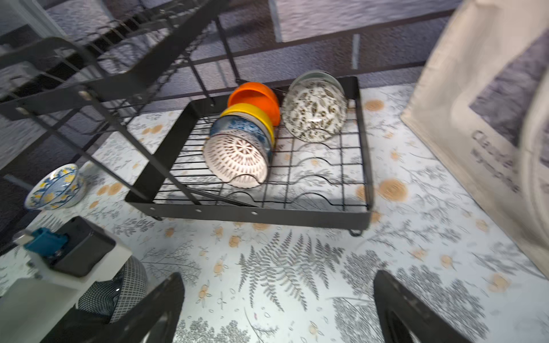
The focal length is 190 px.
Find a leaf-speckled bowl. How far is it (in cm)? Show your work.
Pixel: (315, 109)
Endpoints: (287, 93), (345, 121)
Span in pixels = √((345 - 287)² + (121 - 93)²) = 64 px
Physical span ≈ 11.8 cm
Distance = focal length · physical span / span in pixels = 190 · 11.8 / 64 = 35.0 cm
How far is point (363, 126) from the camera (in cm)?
31.2
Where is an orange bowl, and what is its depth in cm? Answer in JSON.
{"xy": [255, 94], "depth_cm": 38.7}
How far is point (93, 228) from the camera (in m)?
0.158
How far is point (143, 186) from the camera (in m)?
0.373
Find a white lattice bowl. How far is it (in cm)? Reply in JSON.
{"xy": [237, 159], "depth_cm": 38.2}
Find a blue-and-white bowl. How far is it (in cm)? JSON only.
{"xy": [238, 125], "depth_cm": 30.6}
